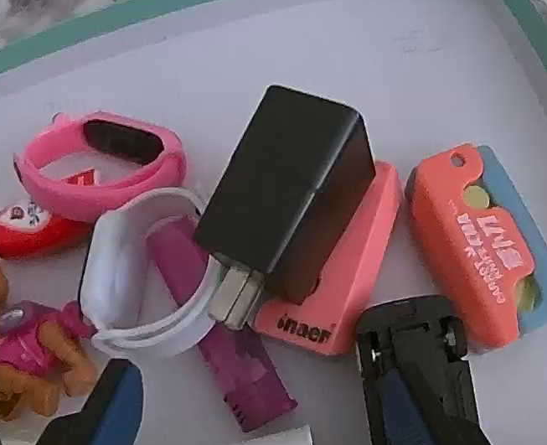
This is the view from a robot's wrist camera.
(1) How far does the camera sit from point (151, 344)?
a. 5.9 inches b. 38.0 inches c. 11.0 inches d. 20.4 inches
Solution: a
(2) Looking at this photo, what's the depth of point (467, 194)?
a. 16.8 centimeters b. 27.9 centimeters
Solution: a
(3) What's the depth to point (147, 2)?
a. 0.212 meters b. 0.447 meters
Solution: a
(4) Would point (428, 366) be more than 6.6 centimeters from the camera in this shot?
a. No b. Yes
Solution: b
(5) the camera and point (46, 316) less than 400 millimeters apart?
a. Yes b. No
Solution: a
